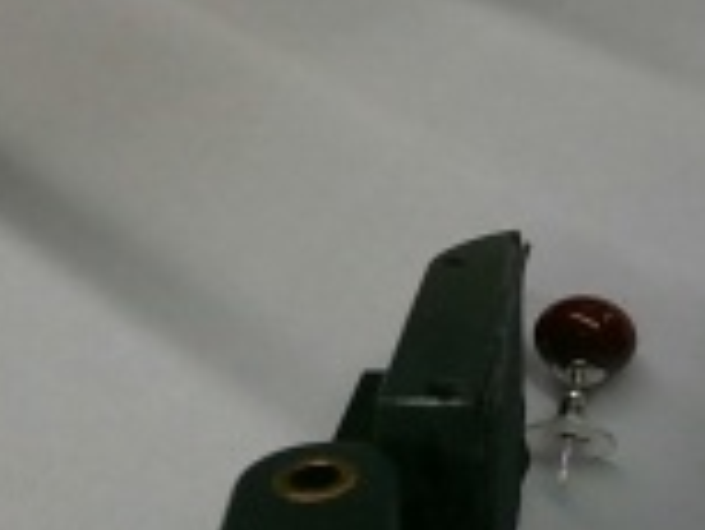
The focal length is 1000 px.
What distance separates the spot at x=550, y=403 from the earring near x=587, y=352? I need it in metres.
0.008 m
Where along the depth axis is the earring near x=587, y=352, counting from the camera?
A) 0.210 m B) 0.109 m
B
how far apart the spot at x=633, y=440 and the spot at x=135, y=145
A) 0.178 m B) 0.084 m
B
